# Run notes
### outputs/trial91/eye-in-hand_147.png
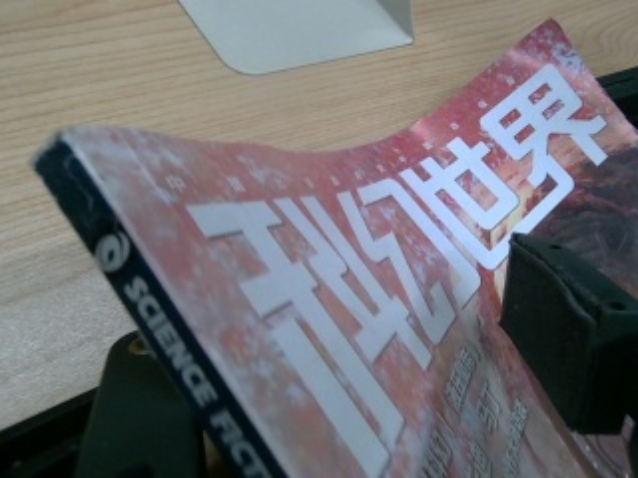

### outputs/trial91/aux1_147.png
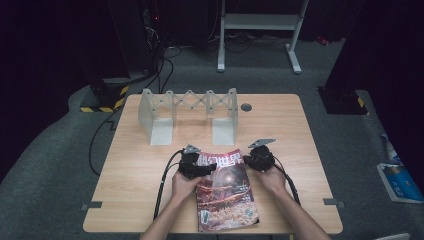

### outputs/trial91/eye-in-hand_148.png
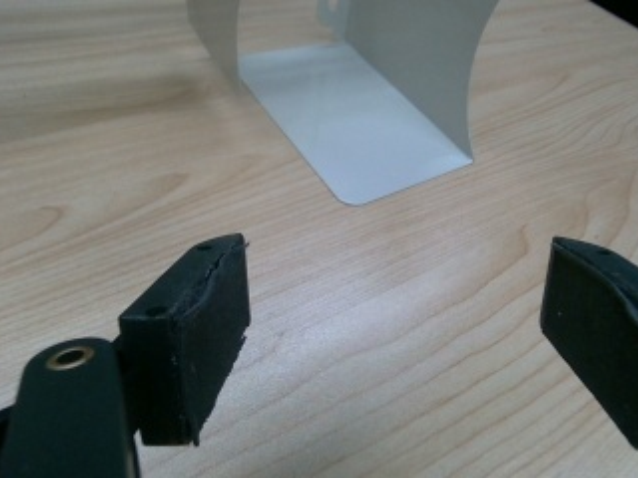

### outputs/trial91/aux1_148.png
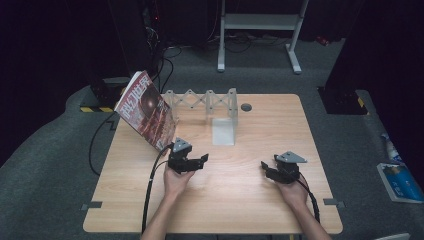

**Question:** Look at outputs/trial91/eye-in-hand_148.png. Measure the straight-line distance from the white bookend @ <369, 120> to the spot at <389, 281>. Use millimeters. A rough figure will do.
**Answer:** 108 mm

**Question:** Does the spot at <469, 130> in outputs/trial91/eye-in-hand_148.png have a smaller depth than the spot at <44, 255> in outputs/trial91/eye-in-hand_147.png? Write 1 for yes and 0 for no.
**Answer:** 0

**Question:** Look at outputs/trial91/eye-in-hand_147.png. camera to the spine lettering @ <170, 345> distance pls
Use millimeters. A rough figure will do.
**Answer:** 46 mm

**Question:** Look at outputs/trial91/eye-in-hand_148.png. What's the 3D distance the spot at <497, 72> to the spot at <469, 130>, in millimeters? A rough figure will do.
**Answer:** 85 mm

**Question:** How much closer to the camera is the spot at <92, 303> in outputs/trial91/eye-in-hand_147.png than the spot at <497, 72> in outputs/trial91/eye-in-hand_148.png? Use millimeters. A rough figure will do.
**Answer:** 207 mm

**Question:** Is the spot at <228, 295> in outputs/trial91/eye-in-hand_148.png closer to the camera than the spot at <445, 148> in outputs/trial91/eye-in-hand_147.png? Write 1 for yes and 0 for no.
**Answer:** 1

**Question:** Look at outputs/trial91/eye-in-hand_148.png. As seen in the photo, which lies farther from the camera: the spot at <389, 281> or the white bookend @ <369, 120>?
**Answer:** The white bookend @ <369, 120>

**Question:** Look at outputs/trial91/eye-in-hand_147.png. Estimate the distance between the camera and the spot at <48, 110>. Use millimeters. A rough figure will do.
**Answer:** 121 mm

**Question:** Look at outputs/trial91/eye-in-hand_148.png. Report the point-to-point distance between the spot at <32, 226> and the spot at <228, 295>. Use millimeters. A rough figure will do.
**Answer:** 129 mm

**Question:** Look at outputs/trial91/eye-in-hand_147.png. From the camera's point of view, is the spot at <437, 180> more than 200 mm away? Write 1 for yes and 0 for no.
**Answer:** 0

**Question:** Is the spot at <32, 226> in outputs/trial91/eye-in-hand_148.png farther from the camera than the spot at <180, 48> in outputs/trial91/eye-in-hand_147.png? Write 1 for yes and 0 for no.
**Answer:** 1

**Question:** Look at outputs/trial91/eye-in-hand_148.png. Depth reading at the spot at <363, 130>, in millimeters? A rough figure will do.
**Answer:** 239 mm

